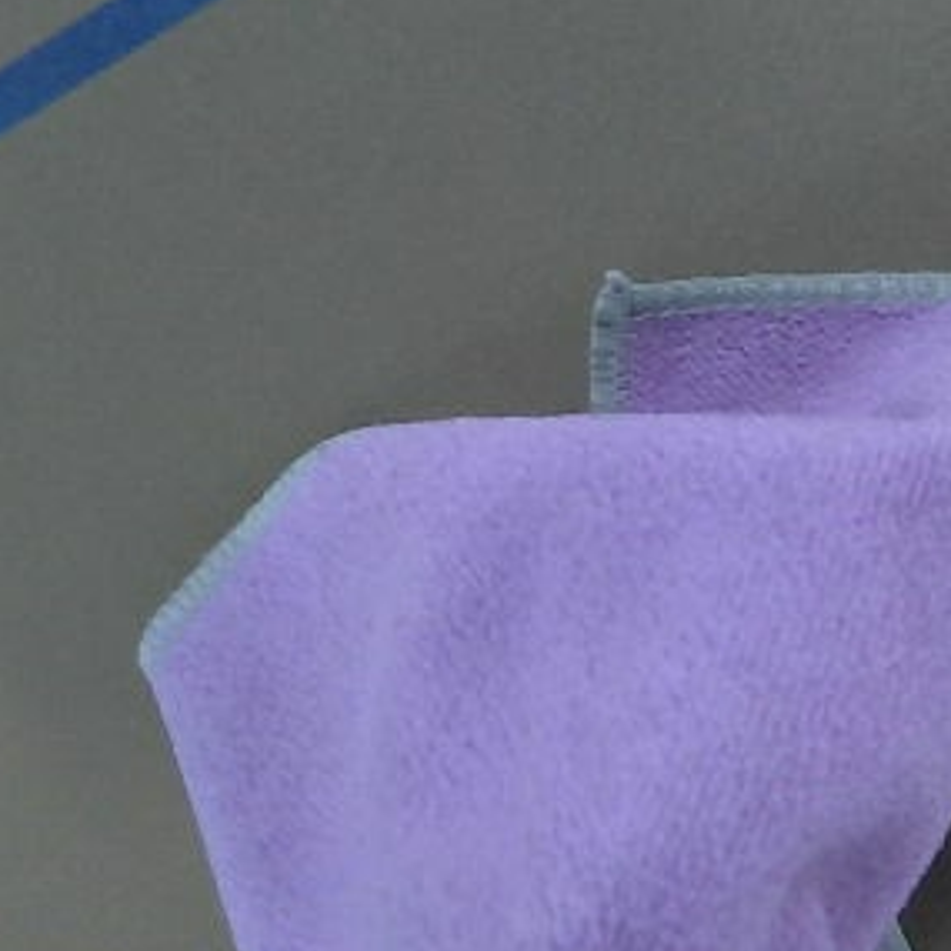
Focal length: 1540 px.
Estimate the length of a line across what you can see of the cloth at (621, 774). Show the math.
True size ≈ 12.1 cm
Edge pixels: (146, 640), (927, 861)
Apparent size = √((927 − 146)² + (861 − 640)²) = 812 px
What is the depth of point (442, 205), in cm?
25.8
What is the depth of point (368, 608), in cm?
21.7
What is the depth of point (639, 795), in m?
0.181
